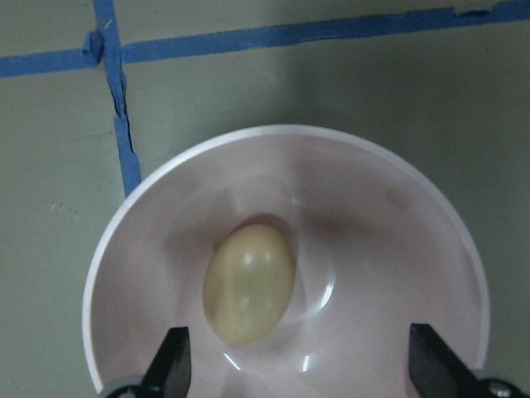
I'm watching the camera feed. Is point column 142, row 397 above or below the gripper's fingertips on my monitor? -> Point column 142, row 397 appears below the gripper's fingertips in the photo.
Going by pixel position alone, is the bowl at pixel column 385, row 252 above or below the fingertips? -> In the 2D image, the bowl at pixel column 385, row 252 is above the fingertips.
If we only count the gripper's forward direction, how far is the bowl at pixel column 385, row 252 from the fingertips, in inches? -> About 1 inch.
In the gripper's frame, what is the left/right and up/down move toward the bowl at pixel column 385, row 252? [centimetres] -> Move 4 centimetres right and 3 centimetres up.
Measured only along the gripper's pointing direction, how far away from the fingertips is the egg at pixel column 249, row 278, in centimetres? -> About 2 centimetres.
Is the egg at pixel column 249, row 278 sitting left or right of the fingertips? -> Left.
